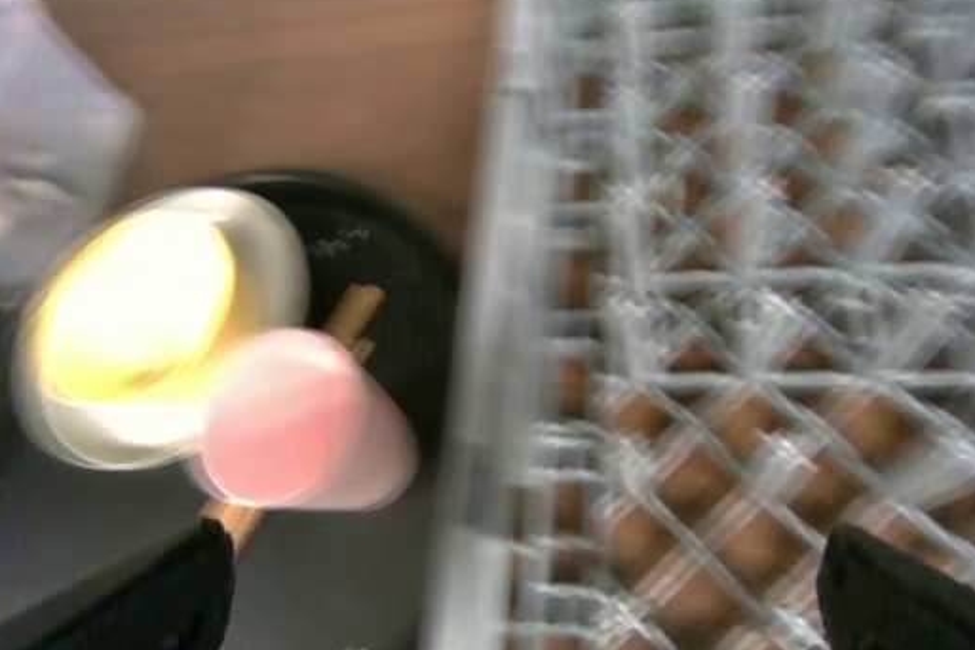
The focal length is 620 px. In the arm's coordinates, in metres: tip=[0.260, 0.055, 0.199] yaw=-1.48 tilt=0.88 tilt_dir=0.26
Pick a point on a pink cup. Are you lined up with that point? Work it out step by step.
Pink cup: at (301, 443)
Where the gripper would land if lowered vertically: (612, 593)
Gap right in the picture ≈ -0.118 m
Gap up in the picture ≈ 0.053 m
Picture right, in the arm's axes = (cos(yaw), sin(yaw)) = (cos(-1.48), sin(-1.48)) = (0.091, -0.996)
Picture up, in the arm's axes = (-sin(yaw), cos(yaw)) = (0.996, 0.091)
Move = gap right · picture right + gap up · picture up = -0.118 · (0.091, -0.996) + 0.053 · (0.996, 0.091) = (0.042, 0.122) m
New position = tip + move = (0.260, 0.055) + (0.042, 0.122) = (0.302, 0.177) m
Length of the move = √(0.042² + 0.122²) = 0.129 m
Lined up (within 0.02 m)? 0.129 ≥ 0.02, so no
